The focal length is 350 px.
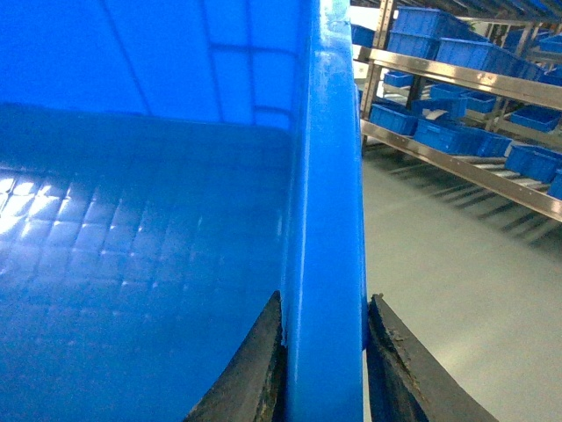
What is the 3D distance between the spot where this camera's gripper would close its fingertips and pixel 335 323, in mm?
22

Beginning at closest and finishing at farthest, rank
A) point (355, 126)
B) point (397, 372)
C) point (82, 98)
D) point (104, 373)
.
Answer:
point (397, 372) < point (355, 126) < point (104, 373) < point (82, 98)

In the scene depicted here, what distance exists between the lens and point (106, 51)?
0.817ft

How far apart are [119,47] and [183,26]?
5.3 cm

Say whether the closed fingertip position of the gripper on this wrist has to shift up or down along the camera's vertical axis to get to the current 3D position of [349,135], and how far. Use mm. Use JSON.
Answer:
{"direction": "up", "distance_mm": 47}

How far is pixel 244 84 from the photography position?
262 mm

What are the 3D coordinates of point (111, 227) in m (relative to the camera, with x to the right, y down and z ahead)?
(-0.126, 0.006, 0.255)

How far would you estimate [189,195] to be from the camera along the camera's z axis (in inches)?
10.68

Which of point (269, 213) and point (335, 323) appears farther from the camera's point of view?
point (269, 213)

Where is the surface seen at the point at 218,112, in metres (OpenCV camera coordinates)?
(-0.056, -0.087, 0.291)

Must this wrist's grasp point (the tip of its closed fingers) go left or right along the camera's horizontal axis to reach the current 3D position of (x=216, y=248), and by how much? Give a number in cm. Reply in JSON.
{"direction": "left", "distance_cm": 5.8}

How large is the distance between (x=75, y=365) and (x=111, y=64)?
20.8 cm

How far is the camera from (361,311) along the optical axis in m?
0.076

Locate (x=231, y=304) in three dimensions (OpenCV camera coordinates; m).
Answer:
(-0.035, 0.056, 0.228)

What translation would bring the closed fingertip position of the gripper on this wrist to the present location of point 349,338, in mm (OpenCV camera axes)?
(5, 4, -24)

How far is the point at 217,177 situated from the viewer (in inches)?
10.92

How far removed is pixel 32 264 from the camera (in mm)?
243

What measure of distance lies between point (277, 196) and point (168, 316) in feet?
0.365

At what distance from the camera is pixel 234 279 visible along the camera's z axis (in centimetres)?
23.8

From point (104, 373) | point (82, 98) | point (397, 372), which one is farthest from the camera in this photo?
point (82, 98)

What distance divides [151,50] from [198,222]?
0.124 metres

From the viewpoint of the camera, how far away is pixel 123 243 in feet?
0.817

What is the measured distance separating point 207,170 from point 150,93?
0.077 meters

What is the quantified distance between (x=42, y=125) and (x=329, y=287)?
1.075 feet

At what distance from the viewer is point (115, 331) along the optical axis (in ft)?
0.720

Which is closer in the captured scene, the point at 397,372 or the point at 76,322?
the point at 397,372
